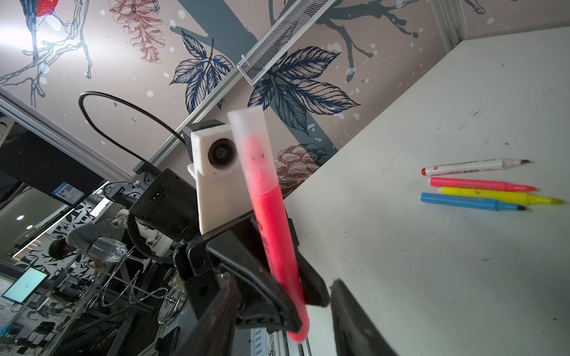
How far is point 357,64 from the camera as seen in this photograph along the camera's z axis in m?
0.610

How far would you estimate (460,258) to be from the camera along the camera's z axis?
27.5 centimetres

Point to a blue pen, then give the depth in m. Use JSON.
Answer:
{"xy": [472, 204], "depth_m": 0.294}

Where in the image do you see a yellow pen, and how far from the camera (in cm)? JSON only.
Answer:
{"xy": [499, 197], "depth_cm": 27.7}

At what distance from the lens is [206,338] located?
6.2 cm

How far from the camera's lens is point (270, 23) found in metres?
0.537

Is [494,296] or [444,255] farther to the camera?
[444,255]

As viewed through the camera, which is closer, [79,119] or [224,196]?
[224,196]

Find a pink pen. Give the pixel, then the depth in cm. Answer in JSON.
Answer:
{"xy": [481, 184], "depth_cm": 30.0}

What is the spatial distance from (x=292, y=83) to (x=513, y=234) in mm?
551

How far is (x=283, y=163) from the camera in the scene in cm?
70.7

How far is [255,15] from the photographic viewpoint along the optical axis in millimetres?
526

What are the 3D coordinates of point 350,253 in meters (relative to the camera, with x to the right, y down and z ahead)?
(0.130, 0.144, 0.392)

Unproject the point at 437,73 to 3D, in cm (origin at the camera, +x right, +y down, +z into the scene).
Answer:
(41.9, -26.0, 54.8)

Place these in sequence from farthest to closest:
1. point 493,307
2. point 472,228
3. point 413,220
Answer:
point 413,220 > point 472,228 > point 493,307

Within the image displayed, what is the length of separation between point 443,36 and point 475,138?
0.433 meters

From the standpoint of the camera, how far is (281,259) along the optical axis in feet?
0.342

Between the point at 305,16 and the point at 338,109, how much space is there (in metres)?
0.265

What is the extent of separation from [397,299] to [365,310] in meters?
0.052

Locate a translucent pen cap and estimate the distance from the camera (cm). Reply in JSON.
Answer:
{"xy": [250, 138], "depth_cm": 8.3}

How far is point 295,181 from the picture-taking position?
743 mm
